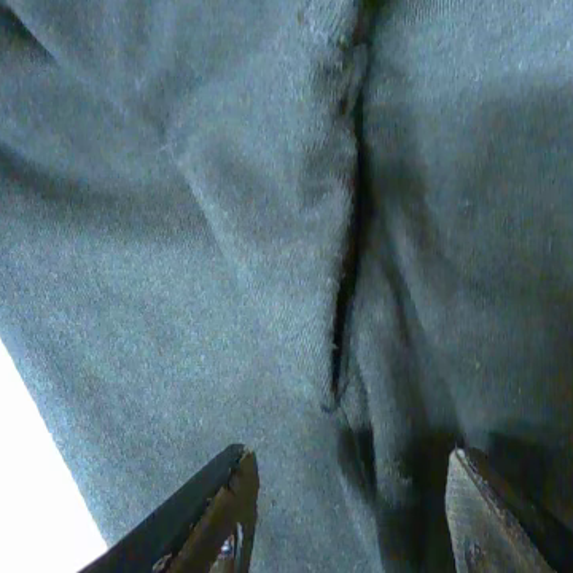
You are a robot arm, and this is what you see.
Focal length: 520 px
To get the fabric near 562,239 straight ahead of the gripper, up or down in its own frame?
up
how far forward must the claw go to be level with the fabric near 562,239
around 1.3 centimetres
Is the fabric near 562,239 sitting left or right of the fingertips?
right
